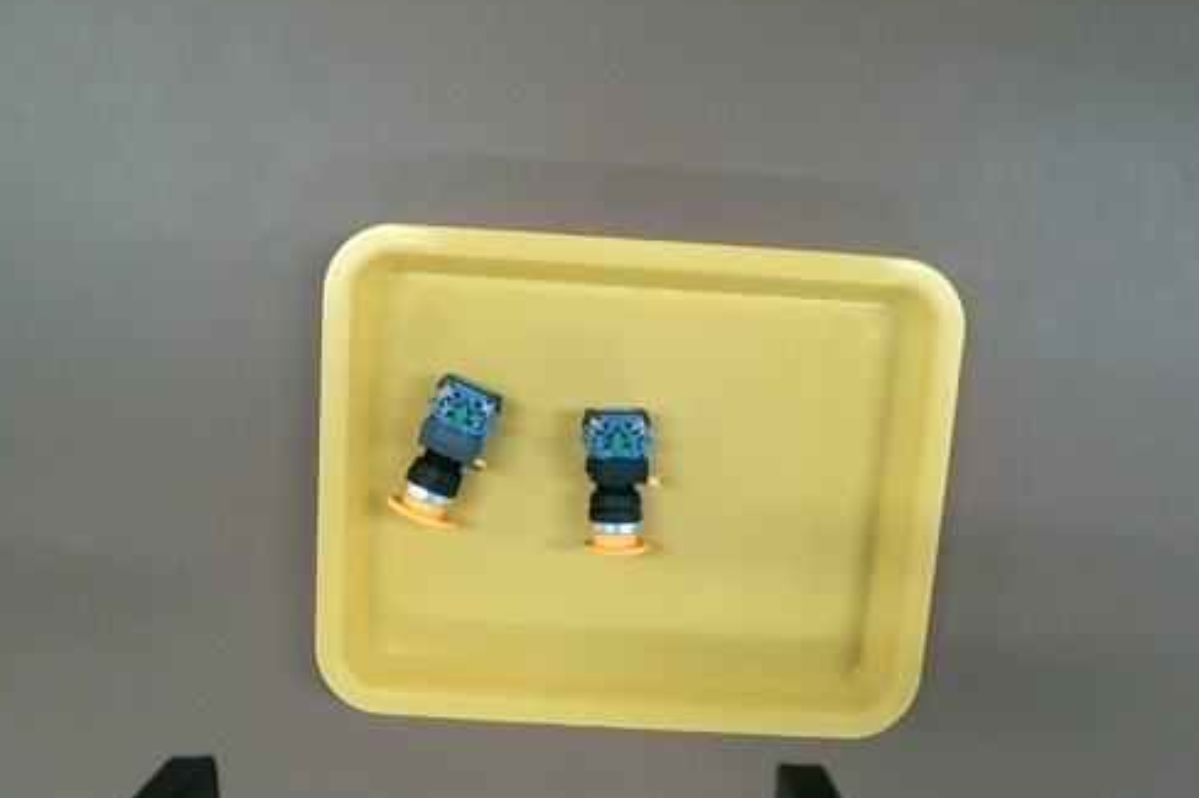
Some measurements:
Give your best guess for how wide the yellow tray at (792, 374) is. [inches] 13.1
